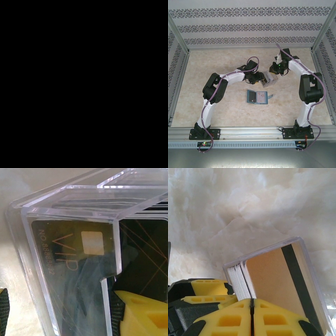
sideways and up-down end effector shift to the credit cards at (71, 270): 5 mm to the right, 17 mm up.
the credit cards at (71, 270) distance from viewpoint: 86 mm.
